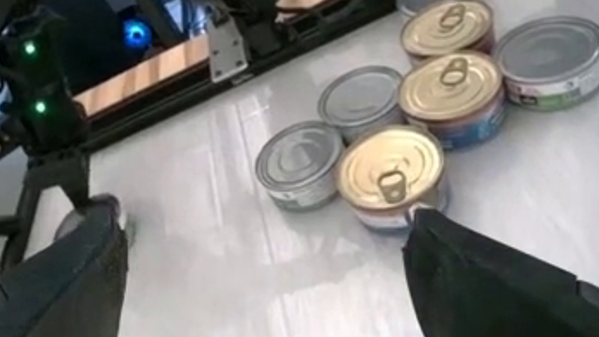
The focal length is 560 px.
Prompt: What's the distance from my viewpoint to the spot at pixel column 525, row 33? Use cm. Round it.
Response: 53

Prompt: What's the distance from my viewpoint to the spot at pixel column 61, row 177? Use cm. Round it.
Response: 52

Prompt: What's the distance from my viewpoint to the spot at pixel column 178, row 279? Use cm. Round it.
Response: 54

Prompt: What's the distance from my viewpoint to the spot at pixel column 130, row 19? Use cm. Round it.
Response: 219

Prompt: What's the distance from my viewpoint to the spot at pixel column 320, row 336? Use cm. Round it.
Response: 44

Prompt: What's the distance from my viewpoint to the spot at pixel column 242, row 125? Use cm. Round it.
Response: 67

